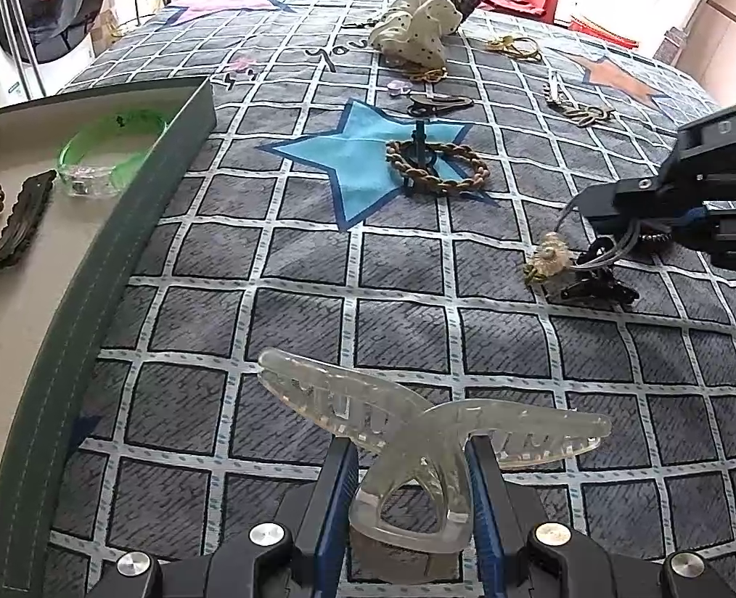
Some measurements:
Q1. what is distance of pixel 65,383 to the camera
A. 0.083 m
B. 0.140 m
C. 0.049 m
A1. B

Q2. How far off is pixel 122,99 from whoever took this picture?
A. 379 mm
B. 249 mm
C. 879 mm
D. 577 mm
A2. B

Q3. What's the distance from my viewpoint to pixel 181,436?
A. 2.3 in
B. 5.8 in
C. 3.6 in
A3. B

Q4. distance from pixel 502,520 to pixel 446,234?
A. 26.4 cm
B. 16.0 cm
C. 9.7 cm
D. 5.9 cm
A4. B

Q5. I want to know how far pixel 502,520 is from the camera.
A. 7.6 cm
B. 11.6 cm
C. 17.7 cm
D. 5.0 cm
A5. A

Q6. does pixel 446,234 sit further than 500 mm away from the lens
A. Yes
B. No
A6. B

